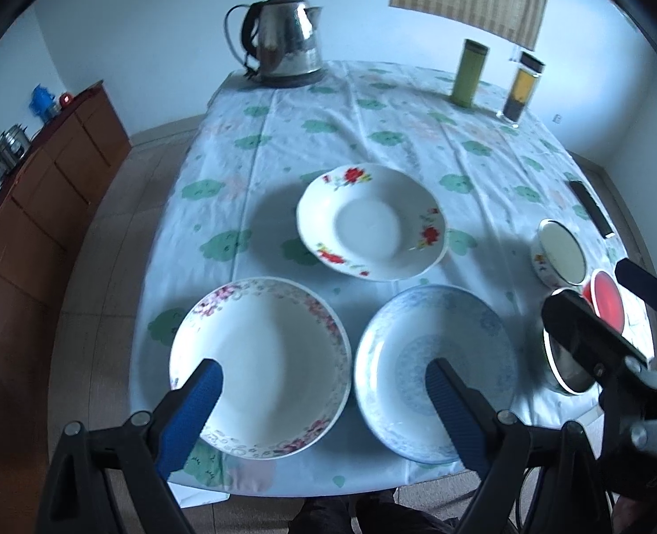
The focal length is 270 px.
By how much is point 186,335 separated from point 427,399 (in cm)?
25.3

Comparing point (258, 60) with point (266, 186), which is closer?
point (266, 186)

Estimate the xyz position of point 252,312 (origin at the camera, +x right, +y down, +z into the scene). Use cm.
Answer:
(-8.2, 4.8, 28.2)

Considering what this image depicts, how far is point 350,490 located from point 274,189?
0.381m

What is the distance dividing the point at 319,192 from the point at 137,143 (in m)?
2.528

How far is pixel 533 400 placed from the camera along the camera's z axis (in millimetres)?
228

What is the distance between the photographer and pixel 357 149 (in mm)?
417

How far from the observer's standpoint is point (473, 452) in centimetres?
6.1

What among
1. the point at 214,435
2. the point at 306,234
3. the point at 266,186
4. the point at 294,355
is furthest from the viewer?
the point at 266,186

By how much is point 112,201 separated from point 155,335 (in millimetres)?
1943

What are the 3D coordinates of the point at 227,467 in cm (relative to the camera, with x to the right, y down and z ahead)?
(-10.0, 19.6, 20.1)

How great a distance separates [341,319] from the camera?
281mm

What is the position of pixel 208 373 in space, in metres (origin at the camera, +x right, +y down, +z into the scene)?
(-0.048, 0.042, 0.094)

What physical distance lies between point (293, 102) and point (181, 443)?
1.979 ft

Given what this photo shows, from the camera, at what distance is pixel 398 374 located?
248mm

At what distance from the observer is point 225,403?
0.761 feet

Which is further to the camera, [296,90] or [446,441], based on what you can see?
[296,90]

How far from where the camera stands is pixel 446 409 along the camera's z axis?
8.6cm

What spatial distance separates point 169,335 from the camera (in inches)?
10.47

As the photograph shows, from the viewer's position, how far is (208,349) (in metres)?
0.255

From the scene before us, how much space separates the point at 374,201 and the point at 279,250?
0.143 meters

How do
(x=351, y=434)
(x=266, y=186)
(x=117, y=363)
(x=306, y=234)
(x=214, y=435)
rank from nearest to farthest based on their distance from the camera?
1. (x=214, y=435)
2. (x=351, y=434)
3. (x=306, y=234)
4. (x=266, y=186)
5. (x=117, y=363)
